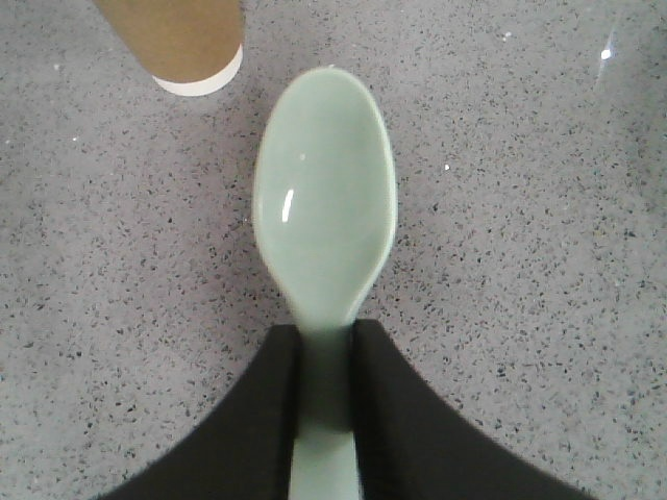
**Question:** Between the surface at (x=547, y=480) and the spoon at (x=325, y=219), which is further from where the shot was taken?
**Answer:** the spoon at (x=325, y=219)

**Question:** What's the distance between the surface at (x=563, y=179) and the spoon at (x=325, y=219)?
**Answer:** 0.204 metres

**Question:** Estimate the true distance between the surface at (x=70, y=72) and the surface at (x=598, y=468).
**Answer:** 0.353 metres

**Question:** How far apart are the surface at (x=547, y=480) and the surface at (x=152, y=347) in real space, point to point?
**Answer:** 0.228 metres

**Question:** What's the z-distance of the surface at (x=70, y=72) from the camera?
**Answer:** 0.316 metres

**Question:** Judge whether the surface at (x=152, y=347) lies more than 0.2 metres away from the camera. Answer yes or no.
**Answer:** yes

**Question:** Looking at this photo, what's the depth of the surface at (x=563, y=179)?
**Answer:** 0.280 metres

